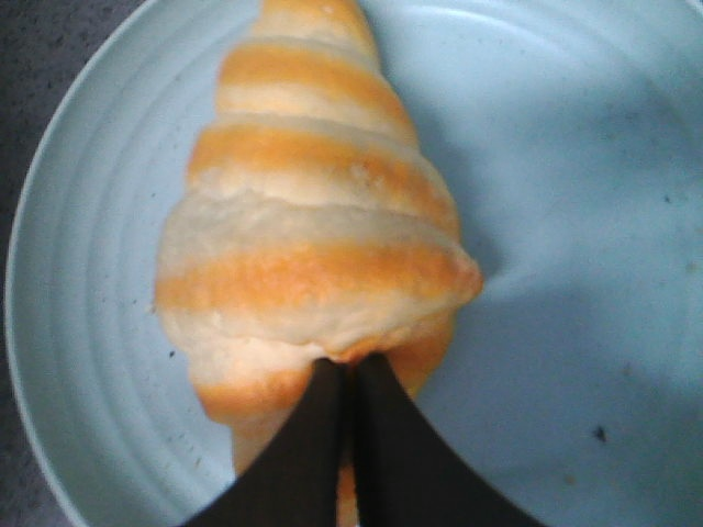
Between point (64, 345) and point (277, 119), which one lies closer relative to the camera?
point (277, 119)

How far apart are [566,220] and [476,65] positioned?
5.3cm

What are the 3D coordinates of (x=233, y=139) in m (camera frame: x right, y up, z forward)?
(-0.028, 0.026, 0.125)

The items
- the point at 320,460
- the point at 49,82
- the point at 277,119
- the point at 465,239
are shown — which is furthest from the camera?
the point at 49,82

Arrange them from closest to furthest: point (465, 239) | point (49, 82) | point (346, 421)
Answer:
point (346, 421), point (465, 239), point (49, 82)

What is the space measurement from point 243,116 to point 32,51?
4.71 inches

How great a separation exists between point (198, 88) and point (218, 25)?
0.79 inches

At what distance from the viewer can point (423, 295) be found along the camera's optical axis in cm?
11.3

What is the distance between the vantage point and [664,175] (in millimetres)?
139

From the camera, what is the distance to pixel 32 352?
14.8cm

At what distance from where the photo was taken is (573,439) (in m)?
0.133

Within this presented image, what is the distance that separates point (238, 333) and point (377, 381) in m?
0.031

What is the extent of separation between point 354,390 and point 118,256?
0.095 m

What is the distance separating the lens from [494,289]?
14.6 centimetres

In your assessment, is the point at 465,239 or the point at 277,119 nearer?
the point at 277,119

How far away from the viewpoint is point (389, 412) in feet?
0.291

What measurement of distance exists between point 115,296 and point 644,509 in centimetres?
14.9

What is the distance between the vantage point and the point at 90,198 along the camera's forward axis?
16.3cm

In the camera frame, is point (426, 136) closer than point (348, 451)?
No

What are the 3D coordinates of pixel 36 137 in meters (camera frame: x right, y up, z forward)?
(-0.111, 0.040, 0.189)

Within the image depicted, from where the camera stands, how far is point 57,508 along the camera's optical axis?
159 millimetres

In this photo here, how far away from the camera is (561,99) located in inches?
5.96

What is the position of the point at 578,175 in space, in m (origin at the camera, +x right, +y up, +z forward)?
(0.061, 0.021, 0.148)
